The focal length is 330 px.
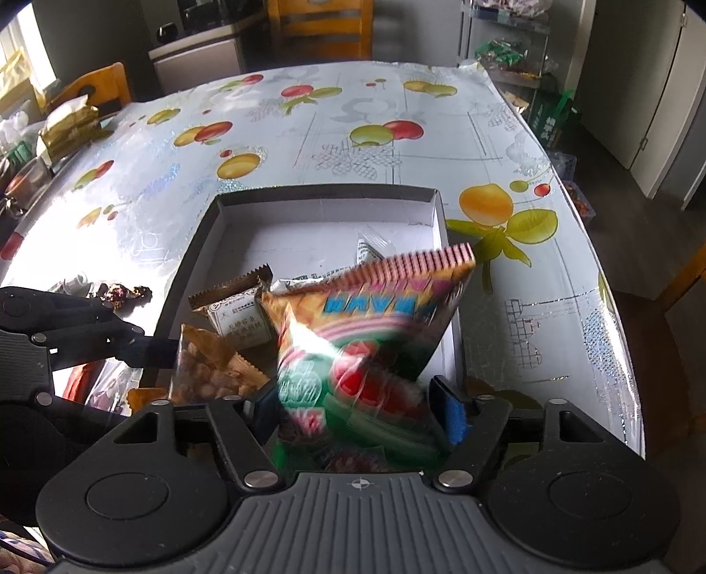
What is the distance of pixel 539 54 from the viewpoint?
882mm

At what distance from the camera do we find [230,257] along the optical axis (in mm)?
265

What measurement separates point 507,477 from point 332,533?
1.36 inches

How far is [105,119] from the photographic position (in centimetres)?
55.0

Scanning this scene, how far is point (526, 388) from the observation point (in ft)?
0.63

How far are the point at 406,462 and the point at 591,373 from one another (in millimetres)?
158

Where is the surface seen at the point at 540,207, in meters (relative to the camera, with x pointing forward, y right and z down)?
(0.264, 0.168, -0.089)

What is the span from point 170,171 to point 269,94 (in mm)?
234

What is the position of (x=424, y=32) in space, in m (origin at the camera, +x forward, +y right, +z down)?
(1.025, 0.273, -1.151)

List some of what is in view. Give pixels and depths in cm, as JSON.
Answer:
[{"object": "gold-edged packet", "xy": [238, 314], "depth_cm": 19.5}, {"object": "orange peanut packet", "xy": [212, 371], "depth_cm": 16.0}]

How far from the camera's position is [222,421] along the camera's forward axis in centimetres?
7.7

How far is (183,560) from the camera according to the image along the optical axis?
3.3cm

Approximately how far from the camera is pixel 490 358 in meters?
0.21

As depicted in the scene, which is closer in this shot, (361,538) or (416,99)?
(361,538)

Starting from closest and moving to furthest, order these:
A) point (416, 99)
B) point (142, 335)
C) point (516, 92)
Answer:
point (142, 335)
point (416, 99)
point (516, 92)

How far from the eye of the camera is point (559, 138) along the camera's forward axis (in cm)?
116.9

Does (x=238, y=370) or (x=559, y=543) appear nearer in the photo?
(x=559, y=543)
